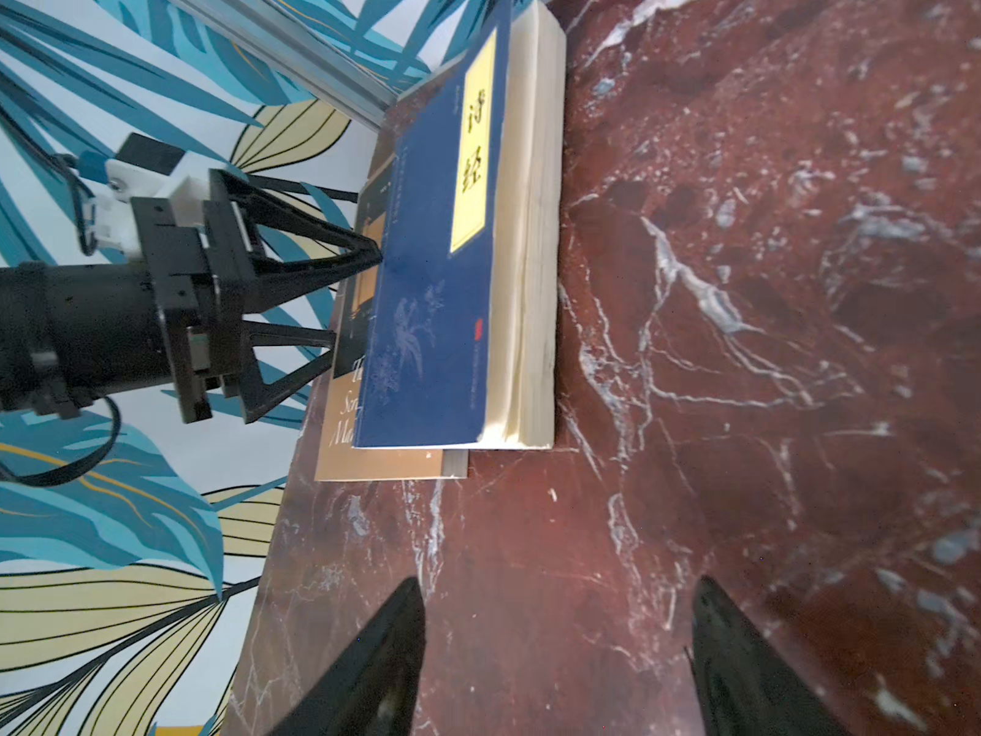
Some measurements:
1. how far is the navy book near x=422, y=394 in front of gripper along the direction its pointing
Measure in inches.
3.6 inches
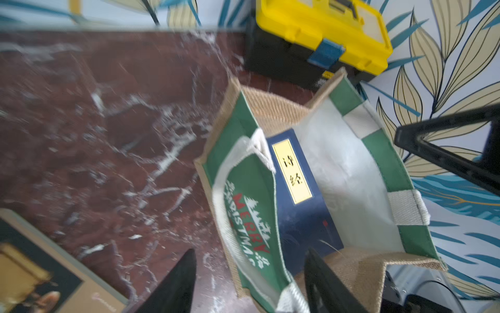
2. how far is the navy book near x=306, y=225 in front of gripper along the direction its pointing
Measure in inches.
5.0 inches
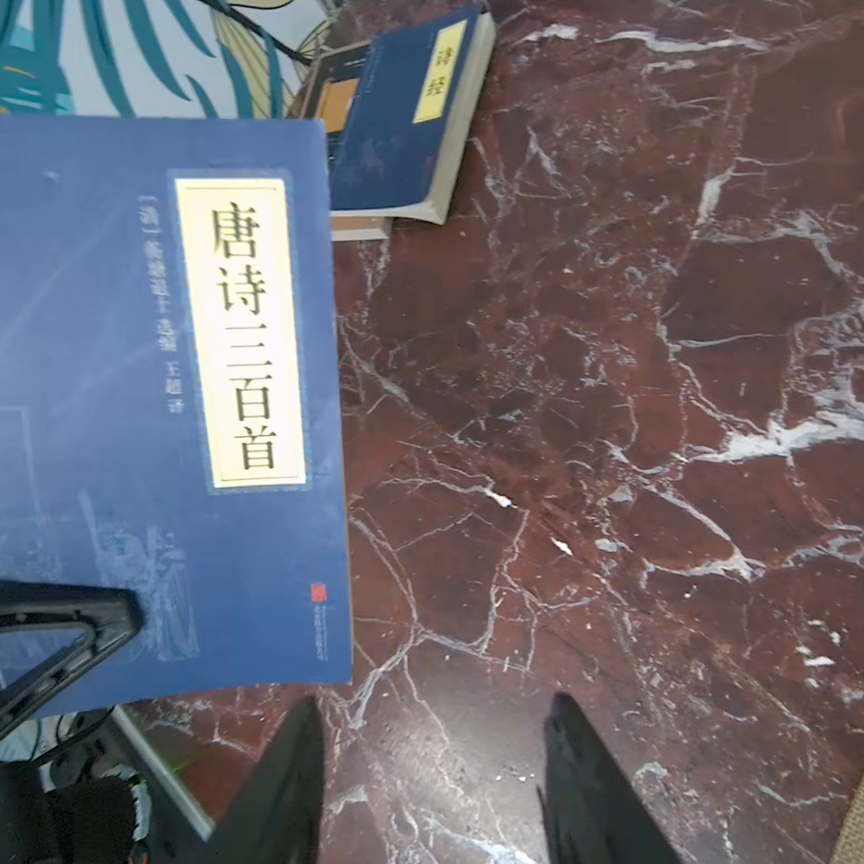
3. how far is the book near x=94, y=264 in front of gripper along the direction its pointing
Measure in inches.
3.9 inches
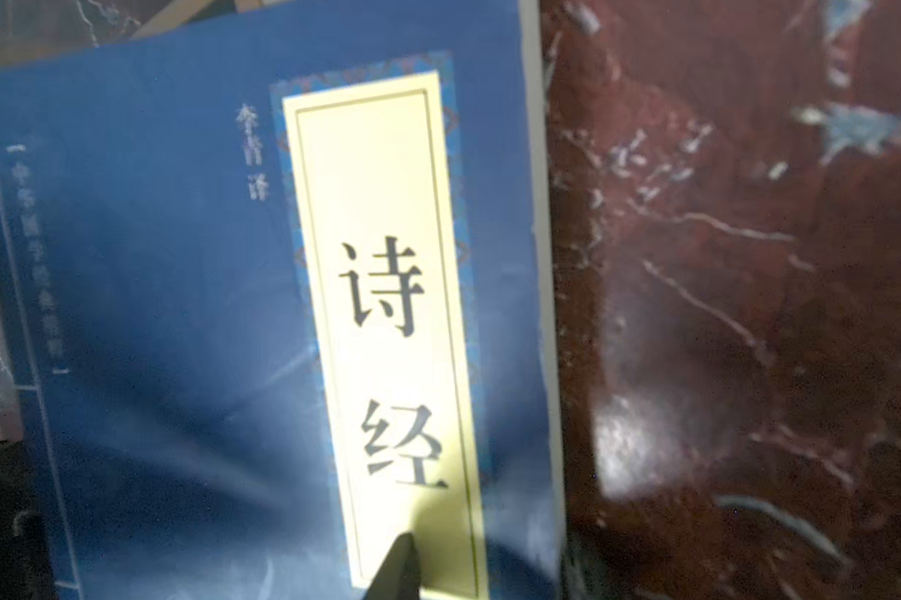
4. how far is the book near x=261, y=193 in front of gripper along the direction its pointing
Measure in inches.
1.0 inches
